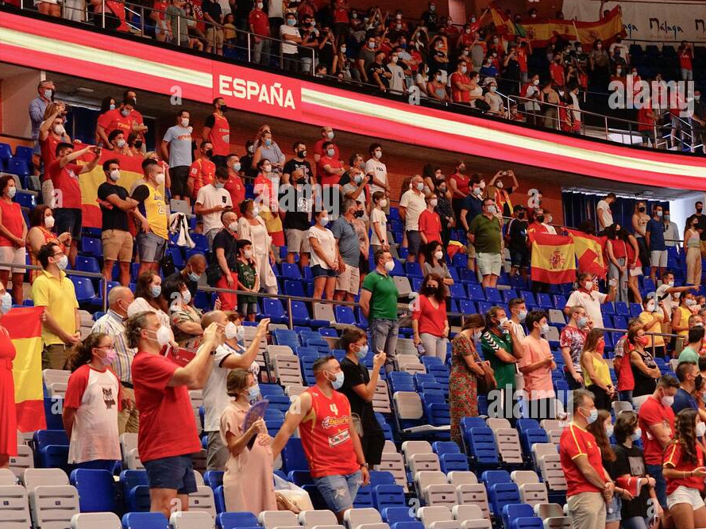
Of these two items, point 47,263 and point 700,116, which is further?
point 700,116

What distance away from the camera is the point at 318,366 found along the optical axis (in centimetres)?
842

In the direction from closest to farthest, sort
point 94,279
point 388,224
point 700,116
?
point 94,279, point 388,224, point 700,116

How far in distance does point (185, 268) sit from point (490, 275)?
678cm

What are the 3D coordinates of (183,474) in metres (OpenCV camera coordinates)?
(-0.90, 1.12, 7.08)

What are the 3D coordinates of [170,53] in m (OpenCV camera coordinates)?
(-2.47, -2.85, 17.78)

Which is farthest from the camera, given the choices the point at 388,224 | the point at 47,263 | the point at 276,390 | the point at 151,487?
the point at 388,224

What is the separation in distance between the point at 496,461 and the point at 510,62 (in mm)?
13863

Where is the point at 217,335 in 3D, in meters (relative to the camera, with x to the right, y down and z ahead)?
(-0.75, 0.39, 7.34)

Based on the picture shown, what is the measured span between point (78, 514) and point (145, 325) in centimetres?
114

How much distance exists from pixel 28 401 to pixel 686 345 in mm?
7812

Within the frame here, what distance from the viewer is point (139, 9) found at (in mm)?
17699

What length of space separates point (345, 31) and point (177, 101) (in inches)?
170

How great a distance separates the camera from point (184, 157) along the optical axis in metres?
14.6

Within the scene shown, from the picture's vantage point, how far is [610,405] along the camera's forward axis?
40.4 feet

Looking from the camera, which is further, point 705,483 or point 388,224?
point 388,224

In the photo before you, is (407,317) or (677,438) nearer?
(677,438)

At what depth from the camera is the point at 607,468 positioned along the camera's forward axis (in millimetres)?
9541

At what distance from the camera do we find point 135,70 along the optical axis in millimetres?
17436

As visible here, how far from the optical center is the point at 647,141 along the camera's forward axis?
80.4 ft

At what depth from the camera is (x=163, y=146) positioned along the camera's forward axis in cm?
1524

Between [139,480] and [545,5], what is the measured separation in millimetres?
21195

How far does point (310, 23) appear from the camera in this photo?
66.1 ft
